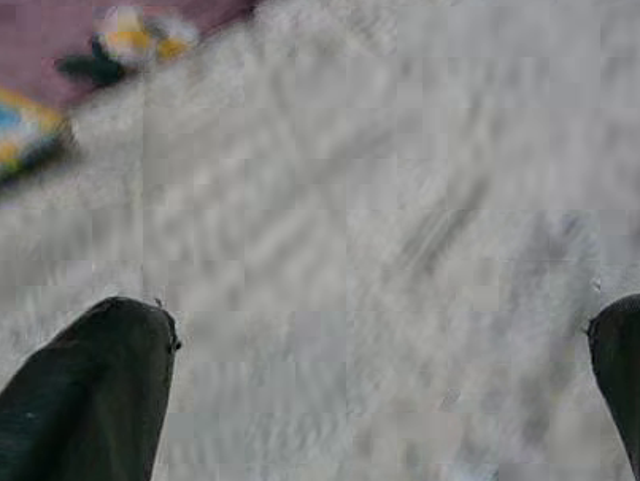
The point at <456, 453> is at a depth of 21.1 cm.
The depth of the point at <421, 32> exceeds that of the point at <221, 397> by 34.2 cm.
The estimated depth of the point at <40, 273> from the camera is 33.3 cm.
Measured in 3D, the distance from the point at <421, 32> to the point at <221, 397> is 44.0 cm.
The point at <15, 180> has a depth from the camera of 42.5 cm.
